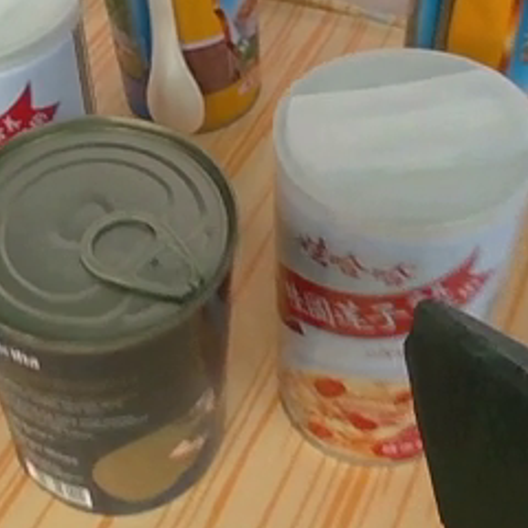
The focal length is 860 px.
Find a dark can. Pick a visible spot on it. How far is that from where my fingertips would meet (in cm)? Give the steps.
Where the fingertips would meet: at (145, 317), depth: about 14.9 cm
Dark can: at (95, 309), depth: about 20.2 cm
Forward = object depth - fingertip depth = 20.2 - 14.9 = 5.3 cm
Right of the fingertips: about -1.2 cm
Down from the fingertips: about 0.4 cm
Total distance = sqrt(forward^2 + right^2 + down^2) = sqrt(5.3^2 + (-1.2)^2 + 0.4^2) = 5.4 cm
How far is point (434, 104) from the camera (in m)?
0.214
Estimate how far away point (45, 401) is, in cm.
22.1
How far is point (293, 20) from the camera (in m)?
0.434
